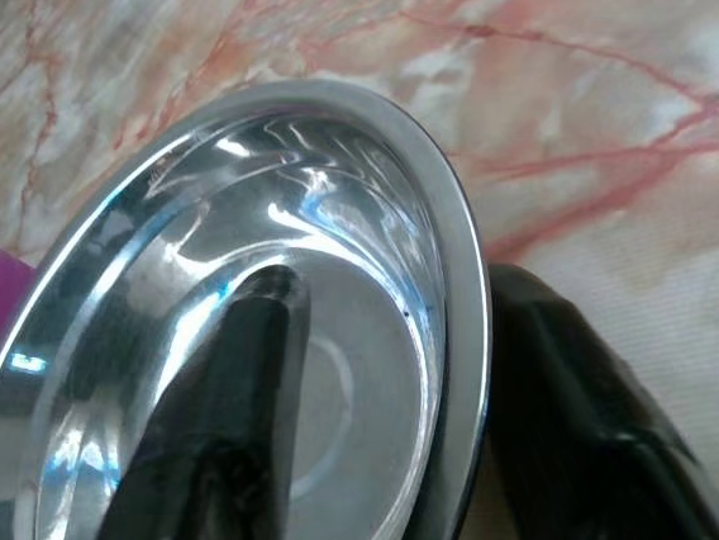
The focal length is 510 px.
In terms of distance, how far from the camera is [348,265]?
145 millimetres

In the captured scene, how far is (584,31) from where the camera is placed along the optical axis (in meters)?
0.142

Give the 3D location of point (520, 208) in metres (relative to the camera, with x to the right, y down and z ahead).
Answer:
(0.040, -0.015, 0.126)

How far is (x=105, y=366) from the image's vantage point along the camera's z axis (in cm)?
16.0

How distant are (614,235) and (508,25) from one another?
0.278 feet

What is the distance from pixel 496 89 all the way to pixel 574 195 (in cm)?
4.7

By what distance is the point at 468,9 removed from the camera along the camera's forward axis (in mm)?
173

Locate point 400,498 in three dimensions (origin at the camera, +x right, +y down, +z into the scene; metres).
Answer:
(0.009, 0.048, 0.107)

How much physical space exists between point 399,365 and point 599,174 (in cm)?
6.5

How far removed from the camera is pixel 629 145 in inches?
4.67

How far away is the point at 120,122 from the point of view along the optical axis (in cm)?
31.1

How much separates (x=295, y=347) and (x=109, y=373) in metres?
0.111

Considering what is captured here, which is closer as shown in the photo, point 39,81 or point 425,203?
point 425,203

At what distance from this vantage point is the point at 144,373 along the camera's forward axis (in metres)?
0.162

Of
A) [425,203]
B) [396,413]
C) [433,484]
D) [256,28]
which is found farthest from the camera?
[256,28]

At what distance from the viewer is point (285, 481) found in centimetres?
6.6

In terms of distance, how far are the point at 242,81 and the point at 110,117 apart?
13.4cm

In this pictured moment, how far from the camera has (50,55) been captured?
1.723 feet

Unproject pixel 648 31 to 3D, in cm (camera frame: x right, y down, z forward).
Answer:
(7.4, -6.1, 13.0)

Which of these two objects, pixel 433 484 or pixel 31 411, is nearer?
pixel 433 484

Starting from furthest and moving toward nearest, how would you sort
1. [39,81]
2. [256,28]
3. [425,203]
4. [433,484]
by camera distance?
1. [39,81]
2. [256,28]
3. [425,203]
4. [433,484]

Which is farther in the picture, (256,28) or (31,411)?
(256,28)

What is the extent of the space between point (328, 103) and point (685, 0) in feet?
0.308
